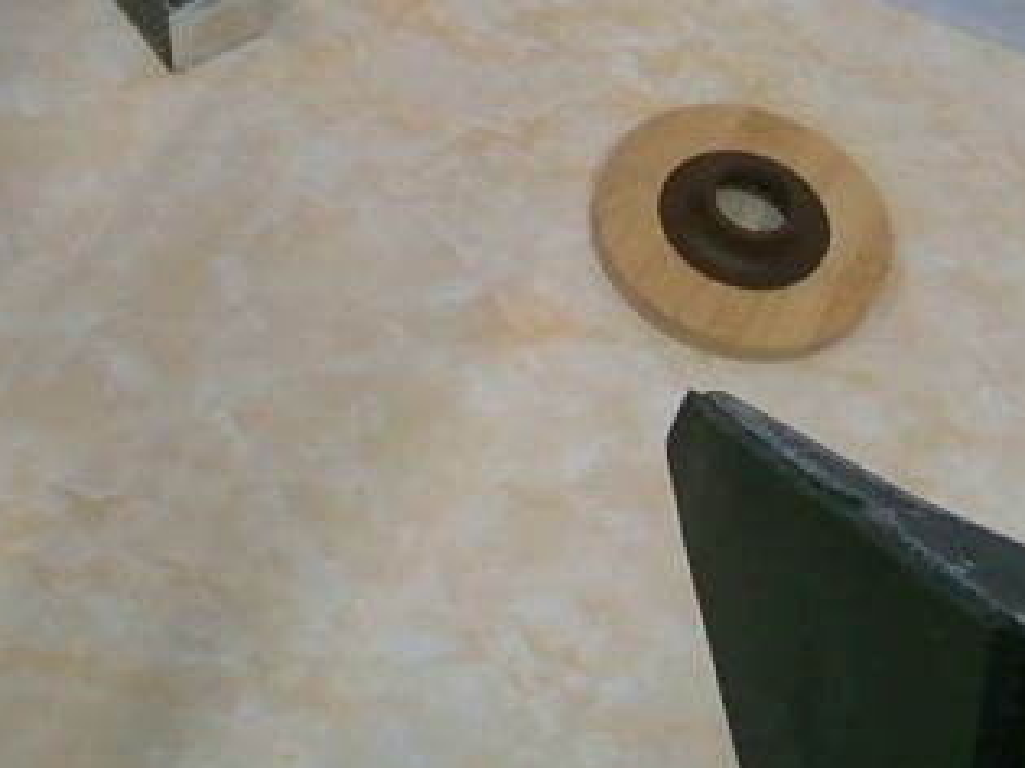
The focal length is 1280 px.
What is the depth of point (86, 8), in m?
0.593
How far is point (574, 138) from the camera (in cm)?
55.6
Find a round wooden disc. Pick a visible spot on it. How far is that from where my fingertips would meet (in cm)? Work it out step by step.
Where the fingertips would meet: pixel (293, 418), depth ≈ 14.9 cm
Round wooden disc: pixel (750, 323), depth ≈ 49.1 cm
Forward = object depth - fingertip depth = 49.1 - 14.9 = 34.2 cm
Right of the fingertips ≈ 16.8 cm
Down from the fingertips ≈ 1.0 cm
Straight-line distance = √(forward² + right² + down²) = √(34.2² + 16.8² + 1.0²) = 38.1 cm
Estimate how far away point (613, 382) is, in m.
0.490
